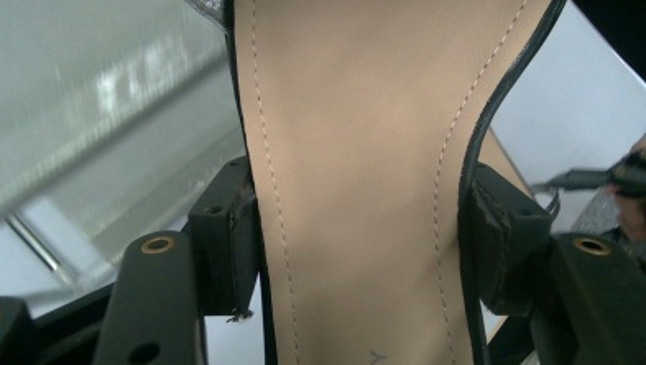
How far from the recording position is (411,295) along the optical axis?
0.280 ft

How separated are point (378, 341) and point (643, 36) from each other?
614mm

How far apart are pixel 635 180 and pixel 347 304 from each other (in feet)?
0.922

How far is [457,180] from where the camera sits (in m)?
0.084

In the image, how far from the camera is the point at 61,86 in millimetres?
295

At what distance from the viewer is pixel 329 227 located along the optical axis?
0.281 ft

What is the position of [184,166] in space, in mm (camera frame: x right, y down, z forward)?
(-117, -13, 305)

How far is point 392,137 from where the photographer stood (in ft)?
0.275

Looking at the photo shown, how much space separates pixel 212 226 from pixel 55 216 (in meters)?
0.276

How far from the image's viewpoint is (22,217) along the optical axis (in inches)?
10.67

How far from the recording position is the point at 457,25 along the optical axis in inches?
3.19

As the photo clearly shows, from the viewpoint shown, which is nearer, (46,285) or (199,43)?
(46,285)

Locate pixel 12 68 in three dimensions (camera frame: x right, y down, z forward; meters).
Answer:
(-0.246, -0.091, 0.290)

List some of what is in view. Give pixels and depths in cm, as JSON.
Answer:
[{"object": "tan insole", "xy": [354, 180], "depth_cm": 8.5}]

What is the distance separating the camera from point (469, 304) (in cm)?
8.4

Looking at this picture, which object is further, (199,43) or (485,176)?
(199,43)

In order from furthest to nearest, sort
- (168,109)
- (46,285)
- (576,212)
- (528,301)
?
(576,212)
(168,109)
(46,285)
(528,301)

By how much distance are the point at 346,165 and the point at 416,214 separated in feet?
0.068
